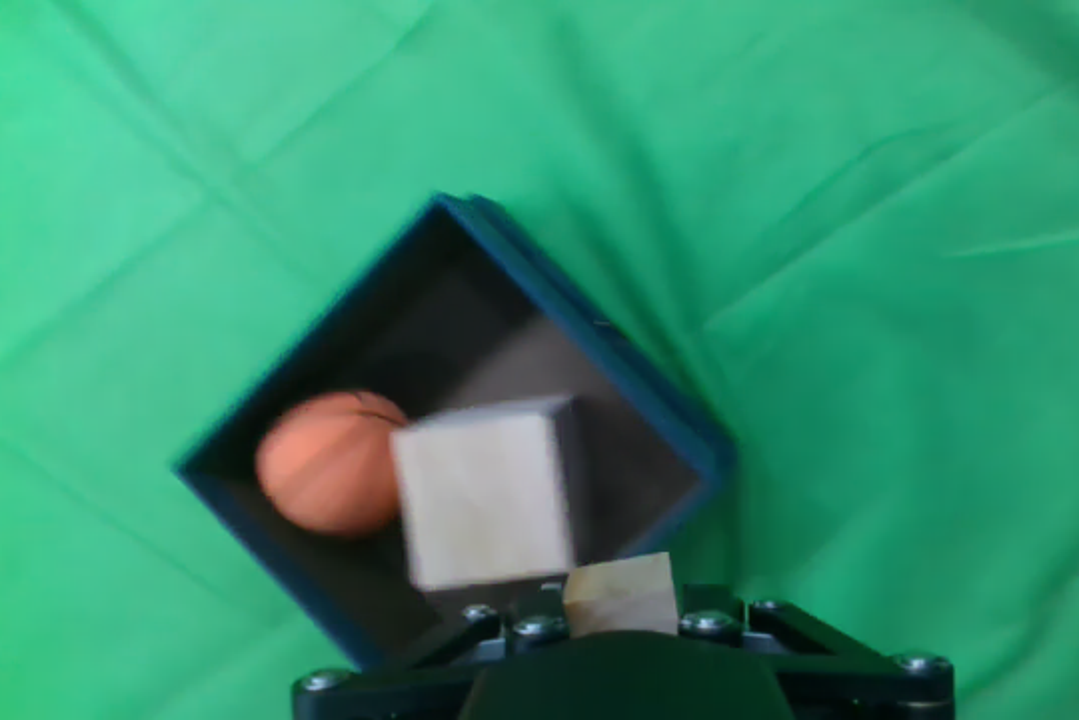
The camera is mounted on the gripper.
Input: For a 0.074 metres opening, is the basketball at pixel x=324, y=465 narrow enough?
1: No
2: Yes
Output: 2
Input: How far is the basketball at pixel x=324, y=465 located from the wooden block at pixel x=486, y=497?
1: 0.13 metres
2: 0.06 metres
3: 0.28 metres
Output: 2
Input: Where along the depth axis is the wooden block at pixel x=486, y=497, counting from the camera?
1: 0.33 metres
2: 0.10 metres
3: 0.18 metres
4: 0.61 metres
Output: 1
